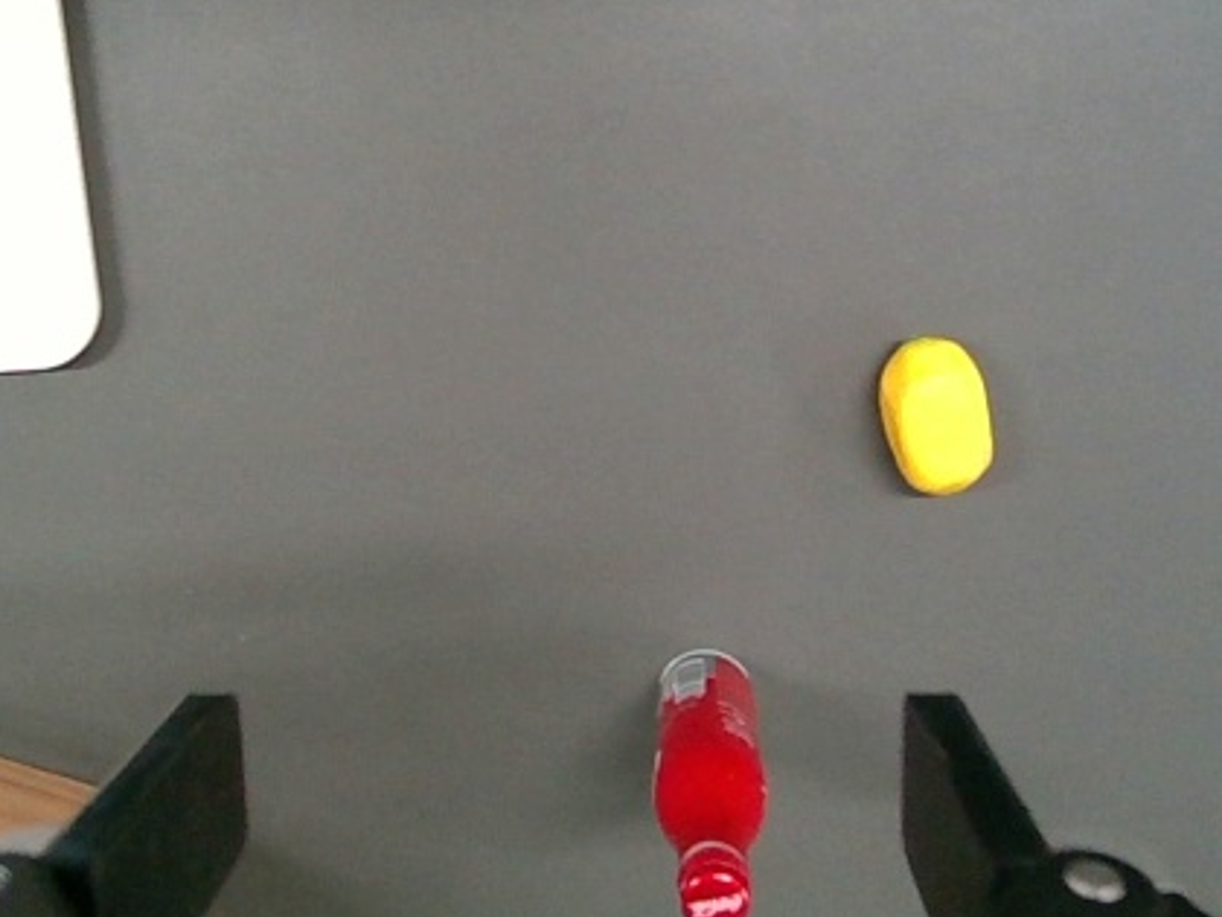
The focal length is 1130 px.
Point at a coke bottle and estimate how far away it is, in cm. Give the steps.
Position in the image: (711, 778)
Opposite edges: (653, 791), (769, 791)
Size in the image = 769 - 653 = 116 px
Real size ≈ 5.2 cm
Distance from the camera = focal length × real size / size in the image = 1130 × 5.2 / 116 = 50.7 cm
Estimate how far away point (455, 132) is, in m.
0.591
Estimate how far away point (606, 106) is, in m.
0.589
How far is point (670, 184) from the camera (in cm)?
59.2
